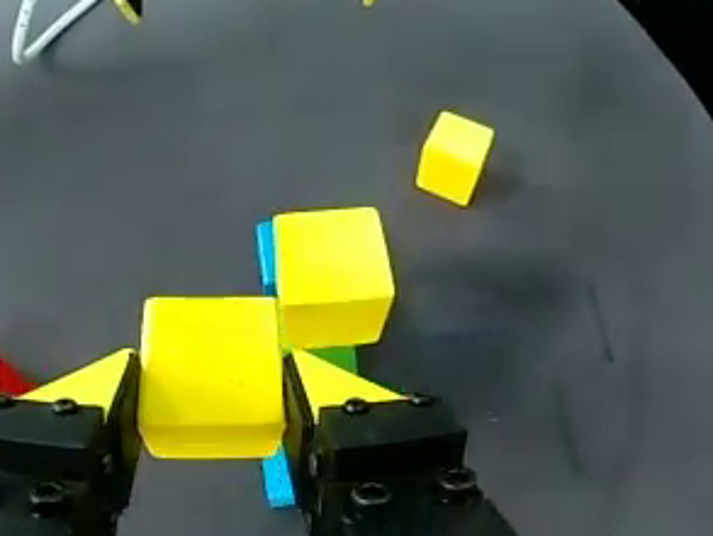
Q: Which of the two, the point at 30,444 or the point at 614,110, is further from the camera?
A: the point at 614,110
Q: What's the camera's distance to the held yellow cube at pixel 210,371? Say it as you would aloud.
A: ten centimetres
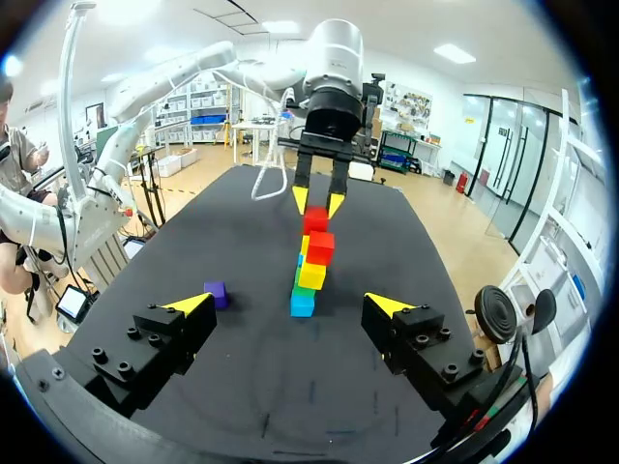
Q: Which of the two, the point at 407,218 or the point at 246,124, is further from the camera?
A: the point at 246,124
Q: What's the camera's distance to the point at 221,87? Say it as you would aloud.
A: three hundred forty-six centimetres
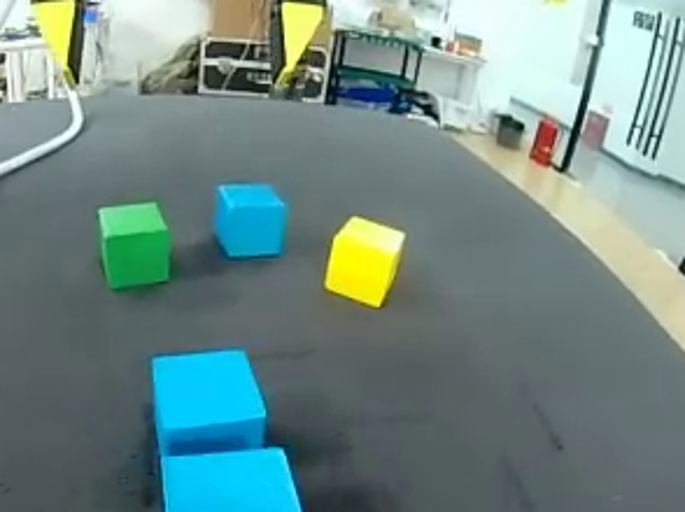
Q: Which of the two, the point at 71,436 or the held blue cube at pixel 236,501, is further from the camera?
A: the point at 71,436
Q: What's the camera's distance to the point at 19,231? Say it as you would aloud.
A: twenty-five centimetres
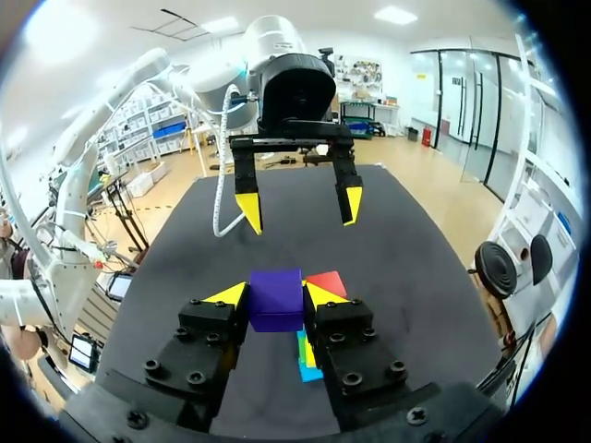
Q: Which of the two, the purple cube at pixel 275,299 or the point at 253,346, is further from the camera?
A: the point at 253,346
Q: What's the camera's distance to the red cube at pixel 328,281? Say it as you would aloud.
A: sixteen centimetres
